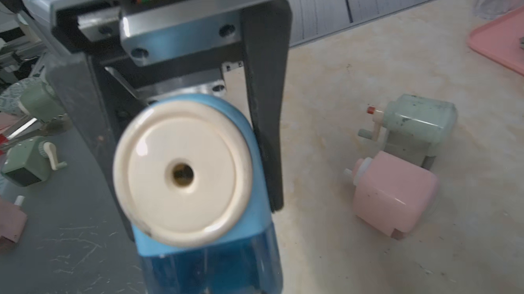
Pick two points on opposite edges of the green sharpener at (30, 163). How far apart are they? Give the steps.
Actual span ≈ 8.9 cm
Opposite edges: (17, 143), (42, 181)
Apparent span = √((42 − 17)² + (181 − 143)²) = 45 px
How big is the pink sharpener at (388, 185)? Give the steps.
Actual span ≈ 8.1 cm
Opposite edges: (365, 221), (405, 161)
Apparent span = √((405 − 365)² + (221 − 161)²) = 72 px
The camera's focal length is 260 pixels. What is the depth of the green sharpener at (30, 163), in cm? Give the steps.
Distance = focal length × actual span ÷ apparent span = 260 × 8.9 ÷ 45 = 51.4 cm
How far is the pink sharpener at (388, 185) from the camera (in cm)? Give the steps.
Distance = focal length × actual span ÷ apparent span = 260 × 8.1 ÷ 72 = 29.2 cm
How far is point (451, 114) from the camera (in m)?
0.296
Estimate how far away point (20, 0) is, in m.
0.297
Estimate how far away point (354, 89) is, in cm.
46.2
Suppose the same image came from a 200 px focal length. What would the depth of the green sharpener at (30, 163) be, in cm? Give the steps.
Distance = focal length × actual span ÷ apparent span = 200 × 8.9 ÷ 45 = 39.6 cm
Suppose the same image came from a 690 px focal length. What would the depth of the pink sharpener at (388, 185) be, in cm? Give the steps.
Distance = focal length × actual span ÷ apparent span = 690 × 8.1 ÷ 72 = 77.6 cm
